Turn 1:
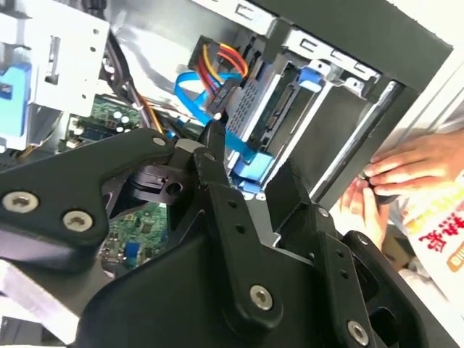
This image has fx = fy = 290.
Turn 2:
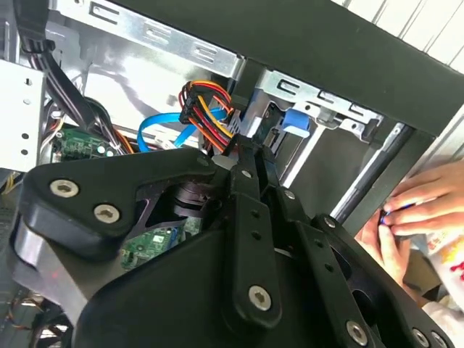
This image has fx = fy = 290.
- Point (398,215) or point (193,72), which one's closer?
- point (193,72)
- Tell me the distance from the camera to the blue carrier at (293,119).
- 17.3 cm
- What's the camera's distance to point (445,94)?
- 16.1 cm
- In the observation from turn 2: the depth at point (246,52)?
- 13.5 cm
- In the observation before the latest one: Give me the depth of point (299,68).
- 20.9 cm
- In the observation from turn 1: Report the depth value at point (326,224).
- 11.6 cm
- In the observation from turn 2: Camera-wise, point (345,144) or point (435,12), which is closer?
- point (345,144)
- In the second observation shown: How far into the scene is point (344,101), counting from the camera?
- 15.9 cm
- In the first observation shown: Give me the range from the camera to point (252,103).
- 24.3 cm
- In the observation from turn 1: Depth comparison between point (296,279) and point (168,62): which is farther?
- point (168,62)
